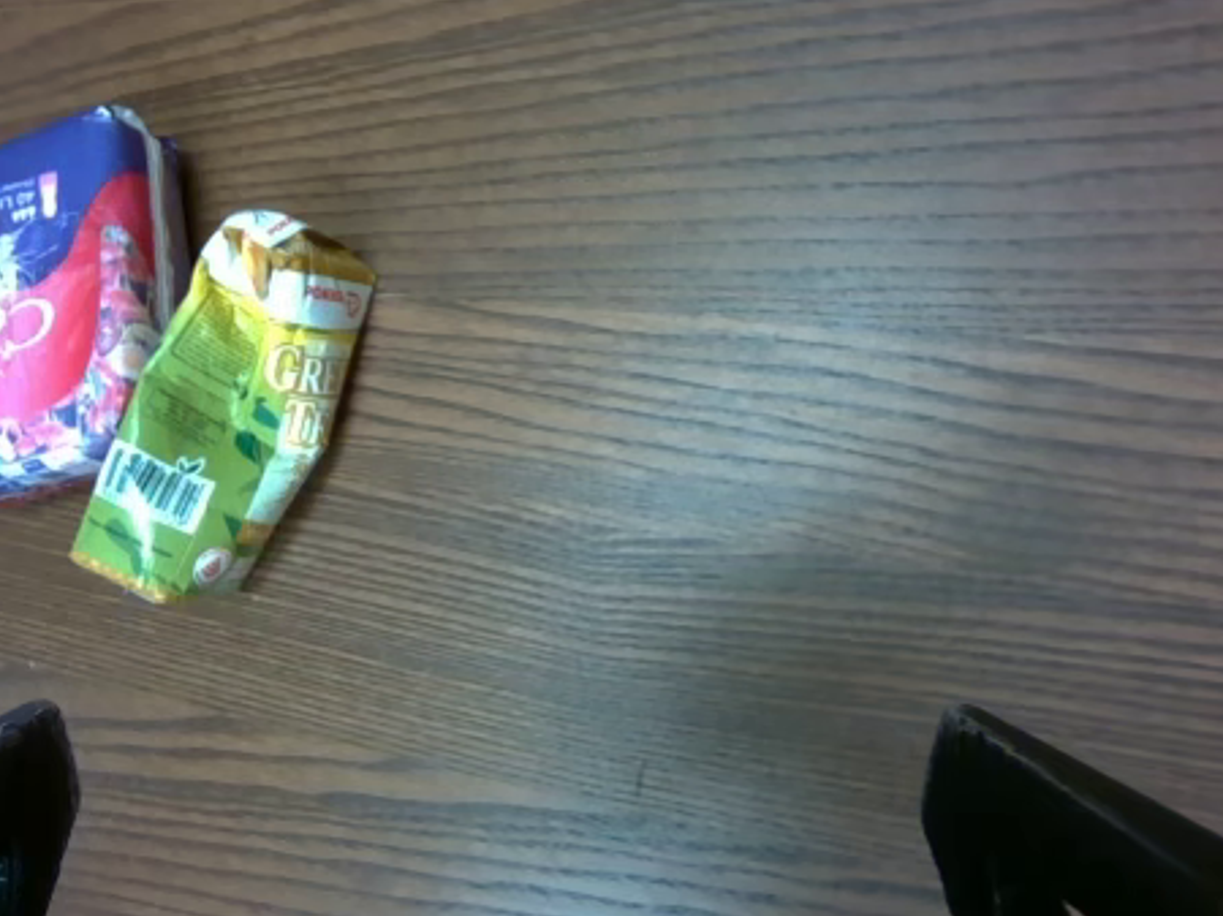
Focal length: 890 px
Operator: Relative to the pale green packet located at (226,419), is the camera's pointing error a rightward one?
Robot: Yes.
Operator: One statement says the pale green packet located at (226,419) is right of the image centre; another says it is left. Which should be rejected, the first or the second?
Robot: The first.
